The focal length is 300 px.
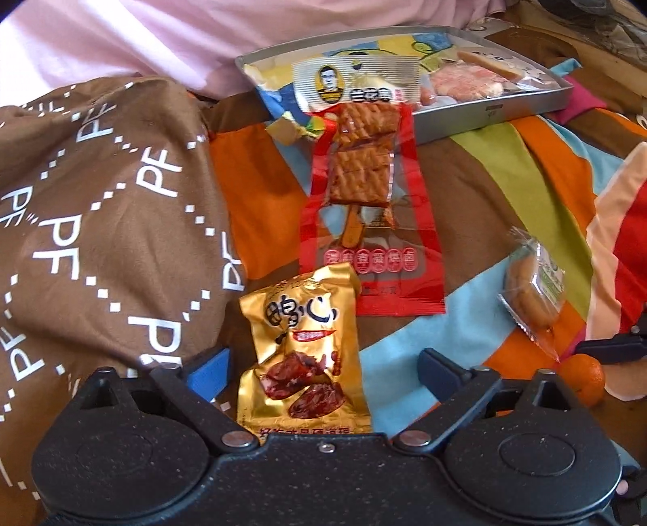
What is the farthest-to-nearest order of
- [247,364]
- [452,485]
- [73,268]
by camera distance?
[247,364] > [73,268] > [452,485]

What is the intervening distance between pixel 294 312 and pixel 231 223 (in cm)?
8.3

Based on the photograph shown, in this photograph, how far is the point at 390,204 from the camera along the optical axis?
165mm

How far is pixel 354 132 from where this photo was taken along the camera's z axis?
16.0 centimetres

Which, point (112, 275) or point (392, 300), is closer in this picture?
point (112, 275)

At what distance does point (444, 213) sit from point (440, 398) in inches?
4.83

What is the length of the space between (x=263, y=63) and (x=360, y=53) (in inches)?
5.17

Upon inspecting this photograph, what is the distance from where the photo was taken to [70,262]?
0.098 m

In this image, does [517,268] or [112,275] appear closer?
[112,275]

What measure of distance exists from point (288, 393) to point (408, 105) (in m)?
0.179

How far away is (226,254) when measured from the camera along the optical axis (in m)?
0.160

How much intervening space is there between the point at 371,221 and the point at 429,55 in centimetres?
34.3

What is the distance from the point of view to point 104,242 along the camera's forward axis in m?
0.110

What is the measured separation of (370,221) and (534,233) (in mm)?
134

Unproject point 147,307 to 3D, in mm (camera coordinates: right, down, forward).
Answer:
(-78, 12, 115)

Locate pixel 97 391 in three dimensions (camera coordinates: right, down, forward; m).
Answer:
(-0.073, 0.036, 0.071)

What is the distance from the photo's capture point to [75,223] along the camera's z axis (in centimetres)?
10.3

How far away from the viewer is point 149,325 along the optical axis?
0.112 m

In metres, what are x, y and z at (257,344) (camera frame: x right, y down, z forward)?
(-0.033, 0.031, 0.141)

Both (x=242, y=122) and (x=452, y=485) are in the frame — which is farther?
(x=242, y=122)

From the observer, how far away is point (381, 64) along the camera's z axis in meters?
0.153

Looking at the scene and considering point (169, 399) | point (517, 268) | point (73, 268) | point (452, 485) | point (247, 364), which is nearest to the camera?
point (452, 485)

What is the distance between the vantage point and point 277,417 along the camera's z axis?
128 mm
